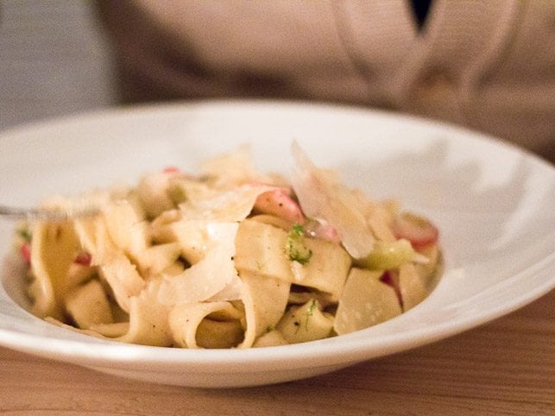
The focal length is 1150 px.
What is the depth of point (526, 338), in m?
0.458
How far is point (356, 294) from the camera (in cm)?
44.2
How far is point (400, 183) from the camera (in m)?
0.568
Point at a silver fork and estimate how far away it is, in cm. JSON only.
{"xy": [20, 213], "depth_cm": 46.8}
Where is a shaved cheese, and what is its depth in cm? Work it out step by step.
Location: (331, 204)
Edges: (292, 146), (369, 251)
Span in pixels = sqrt((369 - 292)^2 + (251 - 146)^2) = 130 px
Physical span: about 5.2 cm
Depth = focal length * physical span / span in pixels = 1150 * 5.2 / 130 = 46.0 cm
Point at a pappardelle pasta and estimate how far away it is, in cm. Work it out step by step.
Location: (230, 257)
Edges: (30, 267), (438, 250)
Span in pixels = sqrt((438 - 30)^2 + (267 - 250)^2) = 408 px
Physical span: about 16.2 cm
Depth = focal length * physical span / span in pixels = 1150 * 16.2 / 408 = 45.7 cm
